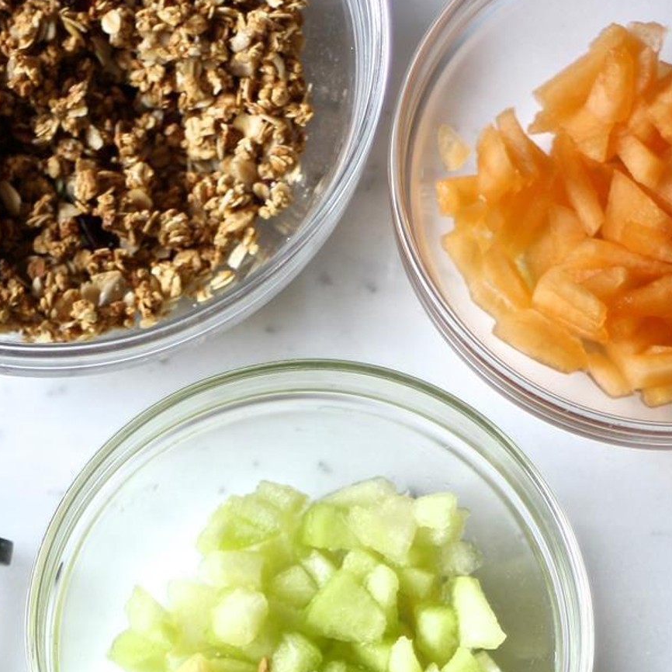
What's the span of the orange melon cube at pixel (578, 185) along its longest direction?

1.1 inches

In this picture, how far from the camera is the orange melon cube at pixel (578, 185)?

17.7 inches

